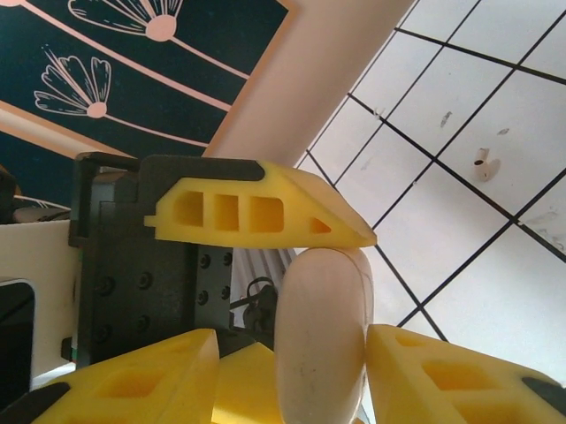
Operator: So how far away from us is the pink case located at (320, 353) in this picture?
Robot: Seen from the camera, the pink case located at (320, 353) lies at a depth of 78 millimetres.
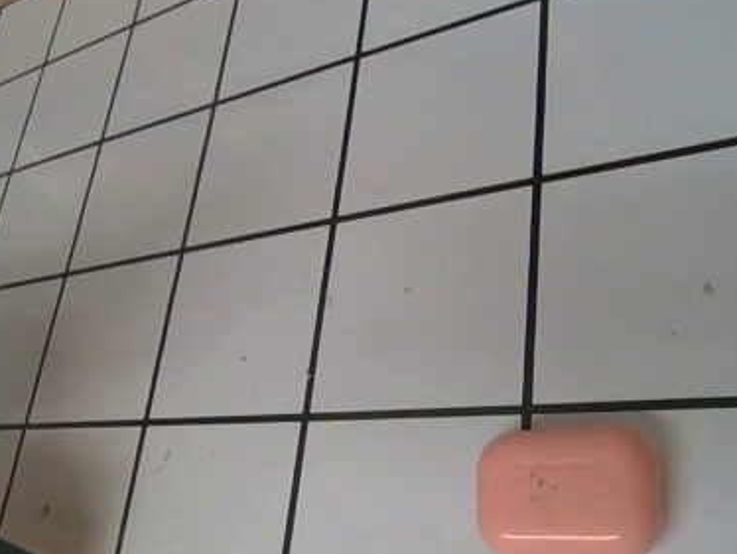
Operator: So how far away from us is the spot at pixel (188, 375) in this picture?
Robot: Seen from the camera, the spot at pixel (188, 375) lies at a depth of 389 millimetres.
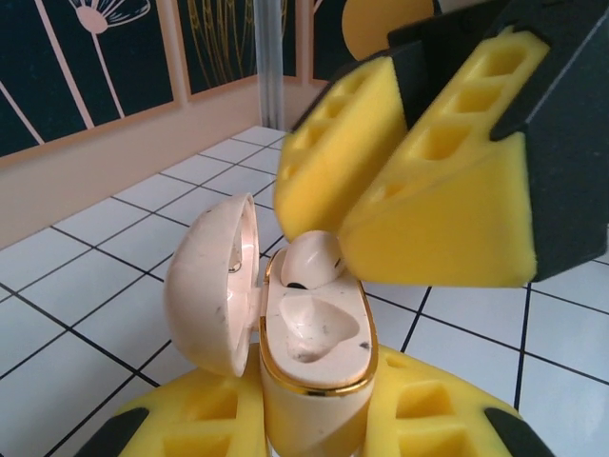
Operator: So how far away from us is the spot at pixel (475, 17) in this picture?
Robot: Seen from the camera, the spot at pixel (475, 17) lies at a depth of 110 millimetres.
